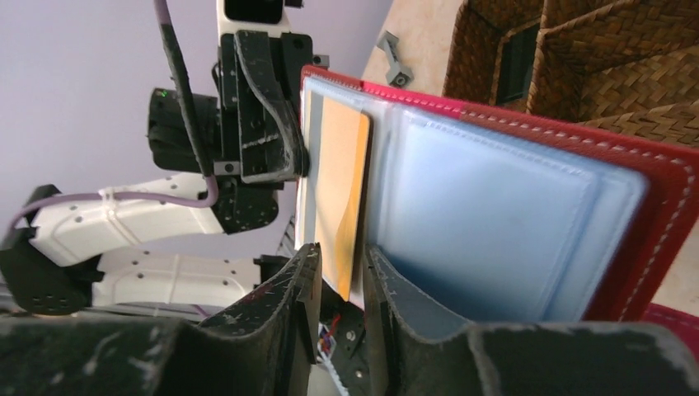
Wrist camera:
- Which side of the image centre has room free of the wicker basket at (615, 76), right or left?
- Left.
- If the gripper must move away from the wallet at (530, 212), should it shift right or left in this view?
- Left.
- For someone facing the lens head-on, which arm, left or right, would have to reach across their body to touch the wallet at (530, 212)?
- Right.
